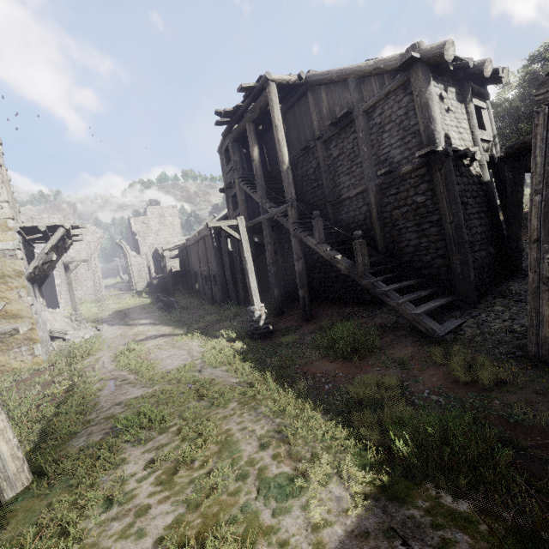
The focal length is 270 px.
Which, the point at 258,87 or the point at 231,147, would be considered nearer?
the point at 258,87

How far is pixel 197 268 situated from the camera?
25125mm

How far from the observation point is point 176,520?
3.31 metres

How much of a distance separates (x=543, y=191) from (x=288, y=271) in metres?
12.4

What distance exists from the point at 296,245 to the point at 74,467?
9495 millimetres

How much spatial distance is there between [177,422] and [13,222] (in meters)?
12.6

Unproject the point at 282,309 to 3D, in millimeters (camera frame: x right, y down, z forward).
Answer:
(416, 1773, 14008)

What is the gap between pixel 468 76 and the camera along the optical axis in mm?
9555

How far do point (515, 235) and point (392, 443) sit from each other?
9.28m

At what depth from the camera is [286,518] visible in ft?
10.0

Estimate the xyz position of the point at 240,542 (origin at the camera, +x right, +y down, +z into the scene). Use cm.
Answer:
(-35, 278, 285)

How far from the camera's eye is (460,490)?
3.12 metres

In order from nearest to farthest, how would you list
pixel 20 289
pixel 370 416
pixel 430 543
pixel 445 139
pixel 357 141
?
1. pixel 430 543
2. pixel 370 416
3. pixel 445 139
4. pixel 357 141
5. pixel 20 289

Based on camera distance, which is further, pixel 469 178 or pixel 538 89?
pixel 469 178

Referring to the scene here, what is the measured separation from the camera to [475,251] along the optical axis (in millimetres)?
8773

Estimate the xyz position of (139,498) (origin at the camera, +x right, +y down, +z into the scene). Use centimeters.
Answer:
(-184, 306, 375)

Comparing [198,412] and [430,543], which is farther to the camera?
[198,412]

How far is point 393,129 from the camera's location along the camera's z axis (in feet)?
31.5

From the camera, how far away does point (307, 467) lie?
3.62 m

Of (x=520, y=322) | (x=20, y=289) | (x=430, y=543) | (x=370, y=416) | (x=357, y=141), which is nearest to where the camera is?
(x=430, y=543)

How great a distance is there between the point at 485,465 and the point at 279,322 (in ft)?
31.8

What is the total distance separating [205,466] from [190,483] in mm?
323

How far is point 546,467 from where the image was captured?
3.21 meters
